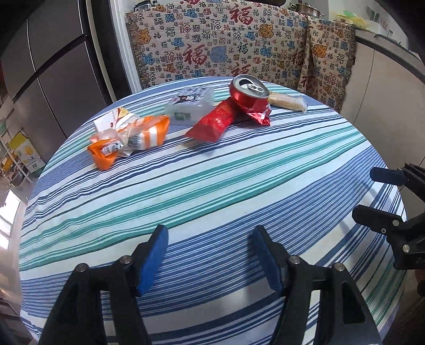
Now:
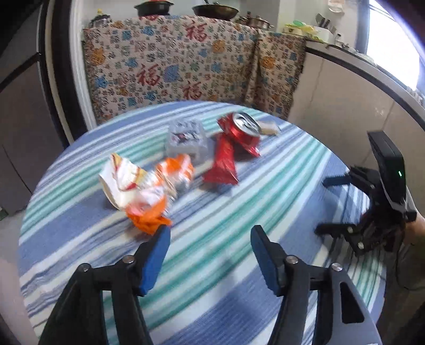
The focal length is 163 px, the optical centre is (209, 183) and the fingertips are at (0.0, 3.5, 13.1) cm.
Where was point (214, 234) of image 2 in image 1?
[170, 188]
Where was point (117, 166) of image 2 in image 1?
[119, 118]
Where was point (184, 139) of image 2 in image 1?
[183, 100]
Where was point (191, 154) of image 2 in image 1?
[186, 114]
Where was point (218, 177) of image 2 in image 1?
[199, 135]
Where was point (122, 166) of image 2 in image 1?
[123, 118]
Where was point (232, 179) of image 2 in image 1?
[214, 138]
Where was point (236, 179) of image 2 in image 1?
[218, 137]
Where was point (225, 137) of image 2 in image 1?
[226, 100]
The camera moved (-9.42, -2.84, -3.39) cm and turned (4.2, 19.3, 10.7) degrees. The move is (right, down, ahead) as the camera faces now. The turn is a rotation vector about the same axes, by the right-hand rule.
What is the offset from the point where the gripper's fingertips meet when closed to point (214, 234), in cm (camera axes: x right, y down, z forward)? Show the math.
Same point in image 1: (170, 188)
Lens distortion: small
Corrected for the turn = (170, 188) rotated by (-4.2, -19.3, -10.7) degrees = (107, 216)
Parallax in x = 107 - 214 = -107 px
Pixels from centre = 107 - 209 = -102 px
Depth = (focal length * move right - pixels from centre * move ahead) / parallax = (163 * (-9.42) - (-102) * (-3.39)) / (-107) = (-1535.46 - 345.78) / (-107) = -1881.24 / (-107) = 17.6 cm
Right of the camera: about 0.5 cm
Down from the camera: about 5.7 cm
Offset = (right, down, depth) - fingertips = (0.5, 5.7, 17.6) - (0.0, 3.5, 13.1) = (0.5, 2.2, 4.5) cm
Is that point where the fingertips would close? no
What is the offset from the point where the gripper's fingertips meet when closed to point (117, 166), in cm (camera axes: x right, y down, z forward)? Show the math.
Same point in image 1: (119, 118)
Lens distortion: too large to triangulate
Depth by eye: about 18.2 cm
Right of the camera: about -11.7 cm
Down from the camera: about -2.2 cm
Offset = (right, down, depth) - fingertips = (-11.7, -2.2, 18.2) - (0.0, 3.5, 13.1) = (-11.7, -5.7, 5.1) cm
Is that point where the fingertips would close? no
